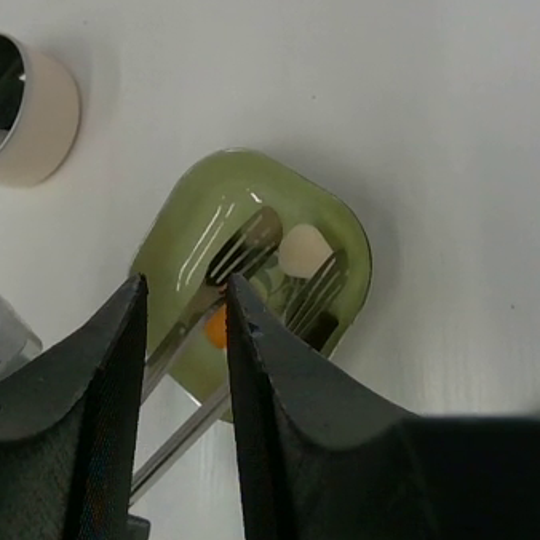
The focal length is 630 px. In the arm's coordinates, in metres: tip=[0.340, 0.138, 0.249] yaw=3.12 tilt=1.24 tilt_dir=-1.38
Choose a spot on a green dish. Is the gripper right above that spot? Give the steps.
Green dish: at (232, 182)
Going straight down, the gripper lands at: (413, 350)
Offset right in the image ≈ -0.097 m
Offset up in the image ≈ 0.106 m
Image right, in the arm's axes = (cos(yaw), sin(yaw)) = (cos(3.12), sin(3.12)) = (-1.000, 0.022)
Image up, in the arm's axes = (-sin(yaw), cos(yaw)) = (-0.022, -1.000)
Move = offset right × image right + offset up × image up = -0.097 × (-1.000, 0.022) + 0.106 × (-0.022, -1.000) = (0.095, -0.108) m
Goal = tip + move = (0.340, 0.138) + (0.095, -0.108) = (0.435, 0.030) m
Distance to move = √(0.095² + (-0.108)²) = 0.144 m
Lined up (within 0.02 m)? 0.144 ≥ 0.02, so no
